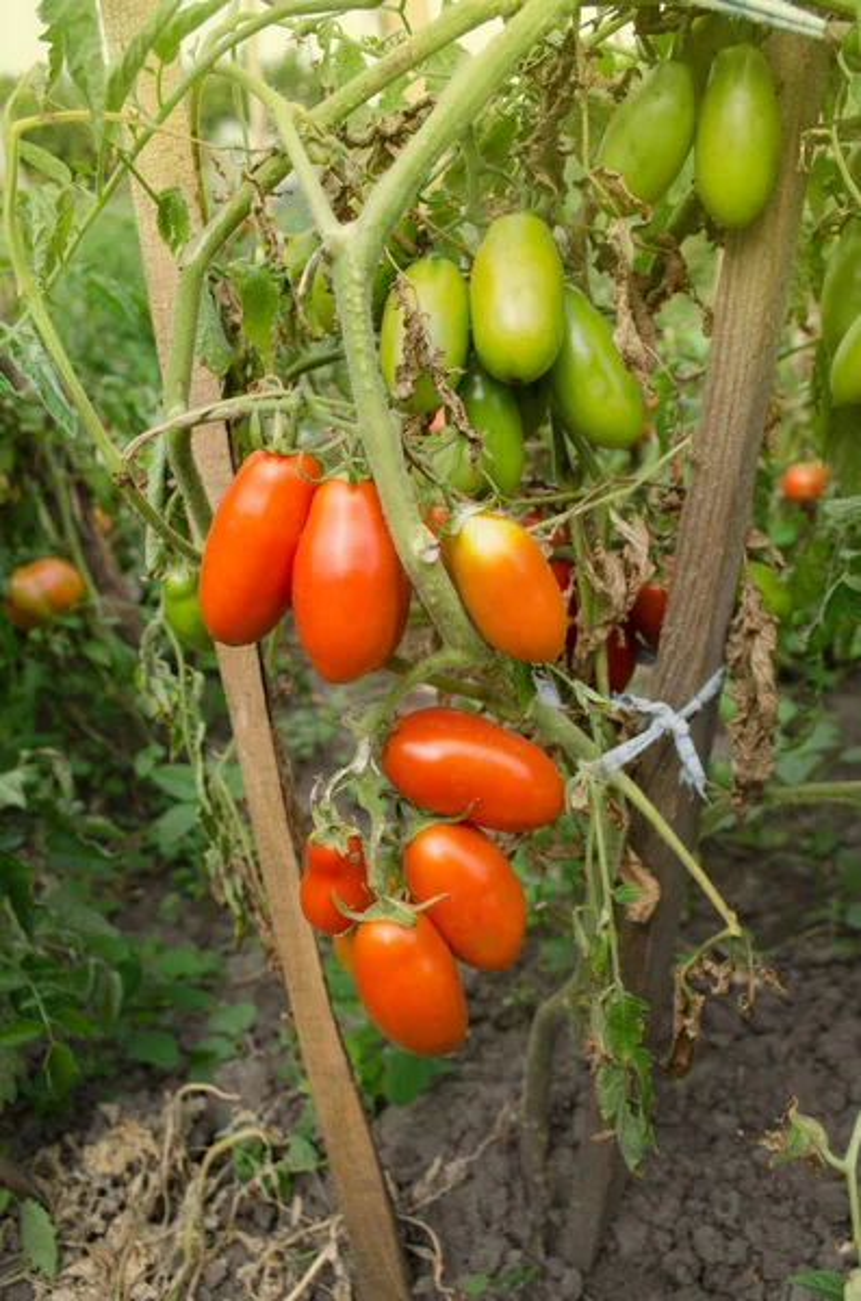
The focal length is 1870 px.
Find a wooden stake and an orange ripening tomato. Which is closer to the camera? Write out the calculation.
Wooden stake: pixel (710, 573), depth ≈ 79.3 cm
Orange ripening tomato: pixel (348, 584), depth ≈ 64.7 cm
Comparison: 64.7 < 79.3
Closer: orange ripening tomato
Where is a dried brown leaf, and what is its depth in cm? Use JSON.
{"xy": [751, 697], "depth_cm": 80.3}
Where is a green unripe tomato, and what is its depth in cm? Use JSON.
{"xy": [738, 137], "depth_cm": 70.0}
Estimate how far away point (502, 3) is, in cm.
66.7
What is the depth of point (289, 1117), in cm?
105.2
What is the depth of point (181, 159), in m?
0.785
